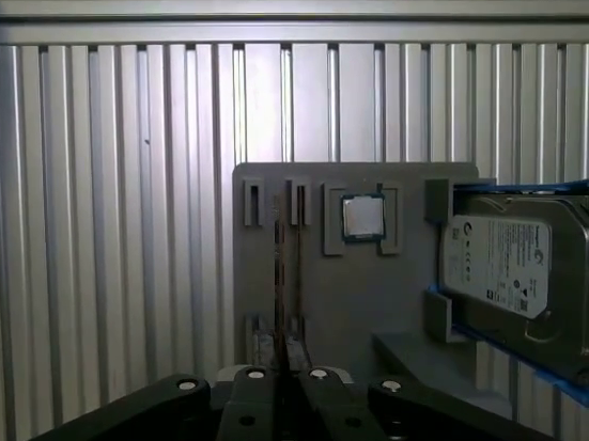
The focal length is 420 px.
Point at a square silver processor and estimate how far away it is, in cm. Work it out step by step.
Location: (361, 210)
Opposite edges: (362, 196), (364, 240)
Apparent span = √((364 − 362)² + (240 − 196)²) = 44 px
True span ≈ 3.5 cm
Distance from the camera = focal length × true span / apparent span = 420 × 3.5 / 44 = 33.4 cm
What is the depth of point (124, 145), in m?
0.344
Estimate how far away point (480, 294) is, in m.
0.293
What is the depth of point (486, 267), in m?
0.285
